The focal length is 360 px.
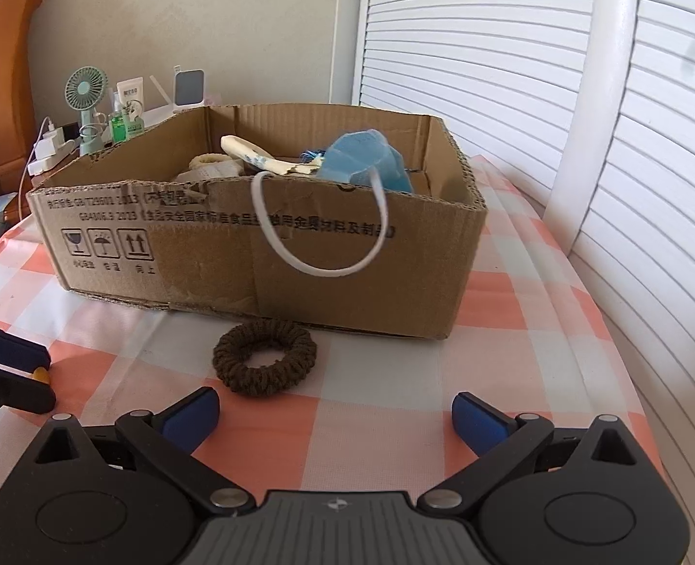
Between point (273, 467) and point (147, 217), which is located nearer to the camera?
point (273, 467)

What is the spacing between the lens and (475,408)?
0.393 ft

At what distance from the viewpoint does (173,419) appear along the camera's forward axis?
0.097m

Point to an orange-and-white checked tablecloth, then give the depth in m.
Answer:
[518,316], 0.203 m

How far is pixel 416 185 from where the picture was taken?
327mm

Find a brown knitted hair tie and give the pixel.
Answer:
[264, 361]

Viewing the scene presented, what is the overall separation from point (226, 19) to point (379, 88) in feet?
1.468

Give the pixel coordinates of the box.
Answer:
(349, 277)

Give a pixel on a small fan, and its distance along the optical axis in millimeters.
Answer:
(83, 102), 565 millimeters

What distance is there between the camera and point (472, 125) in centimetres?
49.6

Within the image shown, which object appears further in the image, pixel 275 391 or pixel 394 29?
pixel 394 29

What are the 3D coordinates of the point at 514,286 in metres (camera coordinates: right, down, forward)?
(0.114, 0.001, 0.229)

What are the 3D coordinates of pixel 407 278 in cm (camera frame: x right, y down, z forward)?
(2.6, -0.2, 15.8)

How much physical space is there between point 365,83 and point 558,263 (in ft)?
2.572

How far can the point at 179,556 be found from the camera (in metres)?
0.034

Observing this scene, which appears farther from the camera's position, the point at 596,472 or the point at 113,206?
the point at 113,206

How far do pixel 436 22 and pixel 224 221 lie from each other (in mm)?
603

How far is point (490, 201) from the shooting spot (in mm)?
342

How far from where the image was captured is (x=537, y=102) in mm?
359

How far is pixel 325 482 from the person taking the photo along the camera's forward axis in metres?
0.124

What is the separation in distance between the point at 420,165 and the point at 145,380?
0.327m

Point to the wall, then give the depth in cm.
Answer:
(195, 41), 72.9 cm
